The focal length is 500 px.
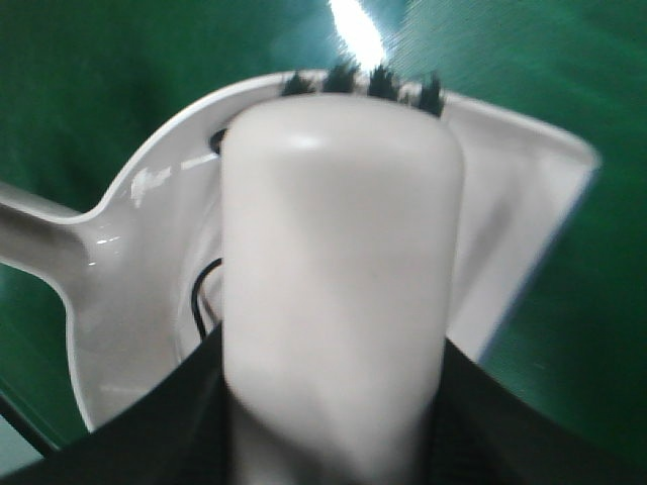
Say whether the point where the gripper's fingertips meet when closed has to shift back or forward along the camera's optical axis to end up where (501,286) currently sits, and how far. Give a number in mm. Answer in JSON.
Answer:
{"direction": "forward", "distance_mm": 105}

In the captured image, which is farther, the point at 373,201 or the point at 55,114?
the point at 55,114

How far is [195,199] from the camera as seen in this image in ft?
0.771

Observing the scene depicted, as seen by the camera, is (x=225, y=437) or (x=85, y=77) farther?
(x=85, y=77)

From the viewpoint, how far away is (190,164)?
0.701 ft

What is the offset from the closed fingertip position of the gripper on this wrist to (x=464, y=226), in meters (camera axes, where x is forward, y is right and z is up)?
(0.105, 0.062, 0.030)

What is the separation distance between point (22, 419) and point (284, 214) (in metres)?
0.327

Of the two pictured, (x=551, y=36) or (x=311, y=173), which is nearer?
(x=311, y=173)

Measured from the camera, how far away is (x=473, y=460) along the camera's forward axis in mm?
82

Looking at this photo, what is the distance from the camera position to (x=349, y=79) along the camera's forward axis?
0.197 meters

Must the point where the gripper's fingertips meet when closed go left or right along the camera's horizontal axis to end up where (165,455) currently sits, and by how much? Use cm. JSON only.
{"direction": "left", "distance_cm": 2.2}

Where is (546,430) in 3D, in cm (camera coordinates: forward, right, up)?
(7.5, 3.3, -3.1)

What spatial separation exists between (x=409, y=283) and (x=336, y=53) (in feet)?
0.560

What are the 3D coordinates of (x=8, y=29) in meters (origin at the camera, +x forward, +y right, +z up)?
(0.274, -0.173, 0.108)

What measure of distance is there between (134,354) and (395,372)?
192 mm

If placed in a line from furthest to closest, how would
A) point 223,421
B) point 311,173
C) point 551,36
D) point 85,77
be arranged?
point 85,77
point 551,36
point 223,421
point 311,173

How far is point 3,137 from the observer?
0.964 ft

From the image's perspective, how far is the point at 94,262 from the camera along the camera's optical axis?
8.53 inches

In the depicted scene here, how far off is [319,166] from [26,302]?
29.4cm

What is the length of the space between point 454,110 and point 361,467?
16.0 centimetres

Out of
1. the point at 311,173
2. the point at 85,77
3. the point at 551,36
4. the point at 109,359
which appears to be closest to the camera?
the point at 311,173

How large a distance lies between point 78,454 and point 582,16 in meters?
0.222

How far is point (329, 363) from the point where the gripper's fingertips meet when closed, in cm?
3.5

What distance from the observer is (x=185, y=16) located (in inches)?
9.81

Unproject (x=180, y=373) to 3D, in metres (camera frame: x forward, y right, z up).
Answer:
(0.093, -0.027, -0.027)

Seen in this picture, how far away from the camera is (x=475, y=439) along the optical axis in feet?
0.264

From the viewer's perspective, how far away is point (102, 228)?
20.9 cm
